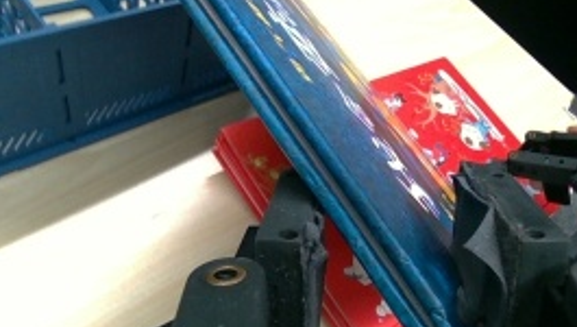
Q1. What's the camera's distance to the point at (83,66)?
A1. 290 millimetres

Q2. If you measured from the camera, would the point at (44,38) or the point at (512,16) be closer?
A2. the point at (44,38)

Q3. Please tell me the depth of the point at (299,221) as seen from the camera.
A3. 85 millimetres

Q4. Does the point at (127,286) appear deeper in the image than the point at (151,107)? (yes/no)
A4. no

